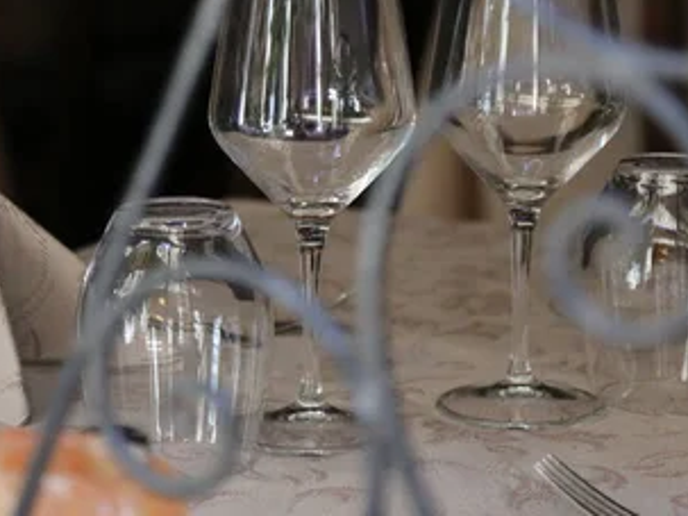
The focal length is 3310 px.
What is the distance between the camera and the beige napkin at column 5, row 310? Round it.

1.4 meters.

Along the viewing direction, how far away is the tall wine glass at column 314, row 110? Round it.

1.4 meters.

